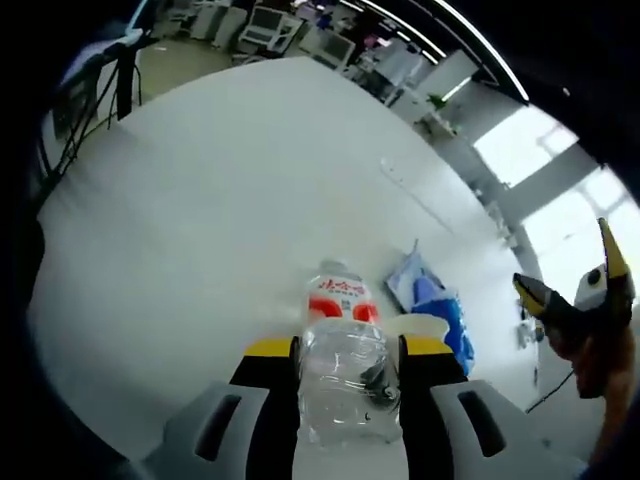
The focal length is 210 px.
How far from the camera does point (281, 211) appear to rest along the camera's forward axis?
0.788 ft

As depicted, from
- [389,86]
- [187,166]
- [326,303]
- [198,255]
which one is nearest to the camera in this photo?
[326,303]

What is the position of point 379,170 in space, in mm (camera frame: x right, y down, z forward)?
(81, -161, 425)

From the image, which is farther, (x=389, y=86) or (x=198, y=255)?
(x=389, y=86)

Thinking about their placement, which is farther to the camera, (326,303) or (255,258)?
(255,258)

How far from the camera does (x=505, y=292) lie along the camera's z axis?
2.235 ft

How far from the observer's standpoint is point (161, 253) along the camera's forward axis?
5.56 inches

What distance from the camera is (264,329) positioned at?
6.78 inches

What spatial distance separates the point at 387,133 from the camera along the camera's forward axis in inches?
22.89

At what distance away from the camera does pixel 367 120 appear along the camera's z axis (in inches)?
21.47

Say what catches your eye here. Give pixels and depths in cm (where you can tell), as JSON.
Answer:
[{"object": "wide white tabletop", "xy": [220, 220], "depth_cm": 19.1}, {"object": "dark stand", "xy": [121, 70]}]

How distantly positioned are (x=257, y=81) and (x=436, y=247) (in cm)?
54.8

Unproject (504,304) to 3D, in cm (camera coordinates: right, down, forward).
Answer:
(62.6, 22.1, 61.6)

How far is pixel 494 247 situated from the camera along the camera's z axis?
822 millimetres

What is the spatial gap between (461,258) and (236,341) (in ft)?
1.718

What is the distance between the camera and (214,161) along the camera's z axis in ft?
0.696

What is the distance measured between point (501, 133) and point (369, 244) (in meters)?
4.558

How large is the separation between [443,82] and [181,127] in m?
5.640
